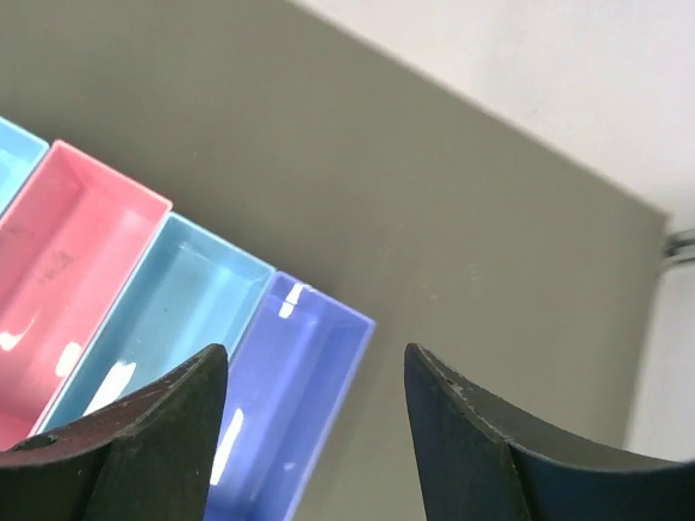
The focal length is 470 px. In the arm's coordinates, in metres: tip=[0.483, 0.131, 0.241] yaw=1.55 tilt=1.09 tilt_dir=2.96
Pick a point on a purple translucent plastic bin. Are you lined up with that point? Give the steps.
Purple translucent plastic bin: pixel (296, 363)
Spot straight below the gripper: (233, 368)
Offset right in the image ~ 0.048 m
Offset up in the image ~ 0.005 m
Image right, in the arm's axes = (cos(yaw), sin(yaw)) = (cos(1.55), sin(1.55)) = (0.021, 1.000)
Image up, in the arm's axes = (-sin(yaw), cos(yaw)) = (-1.000, 0.021)
Move = offset right * image right + offset up * image up = 0.048 * (0.021, 1.000) + 0.005 * (-1.000, 0.021) = (-0.004, 0.048) m
Goal = tip + move = (0.483, 0.131) + (-0.004, 0.048) = (0.479, 0.179) m
Length of the move = sqrt((-0.004)**2 + 0.048**2) = 0.048 m
Lined up (within 0.02 m)? 0.048 >= 0.02, so no
